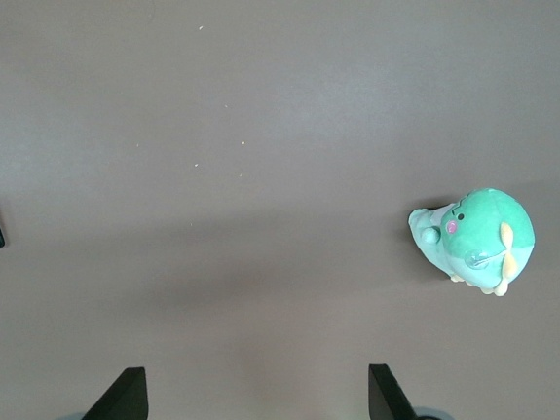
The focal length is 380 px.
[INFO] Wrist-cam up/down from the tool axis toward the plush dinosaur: Up
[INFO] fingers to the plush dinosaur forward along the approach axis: 28 cm
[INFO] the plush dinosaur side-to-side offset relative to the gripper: 24 cm to the right
